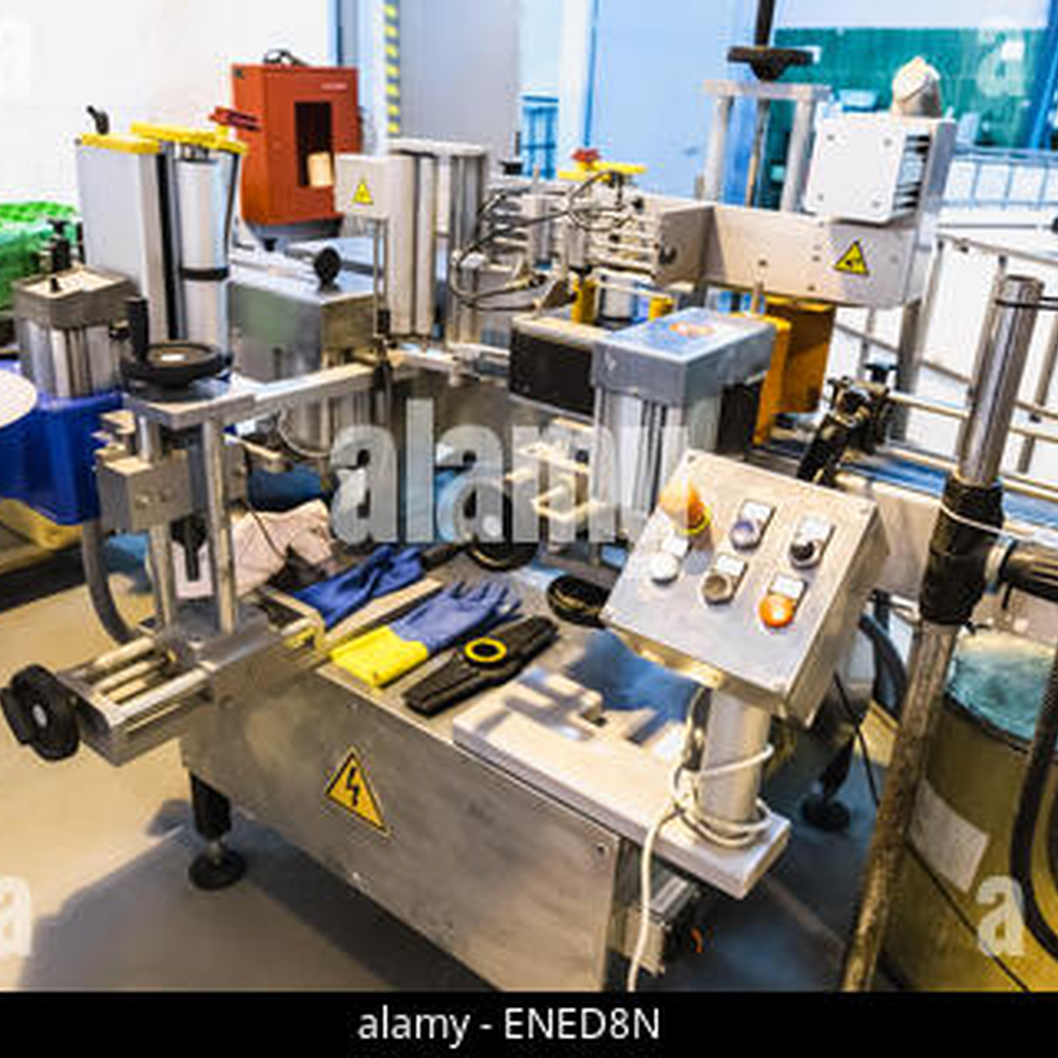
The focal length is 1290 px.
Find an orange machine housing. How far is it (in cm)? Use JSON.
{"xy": [292, 137], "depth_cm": 368.8}
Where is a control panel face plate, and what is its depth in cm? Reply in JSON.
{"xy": [745, 576], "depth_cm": 138.6}
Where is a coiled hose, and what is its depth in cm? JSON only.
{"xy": [1049, 748], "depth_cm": 147.4}
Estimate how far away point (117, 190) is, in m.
1.796
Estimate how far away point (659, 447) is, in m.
1.583
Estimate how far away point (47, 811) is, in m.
2.413
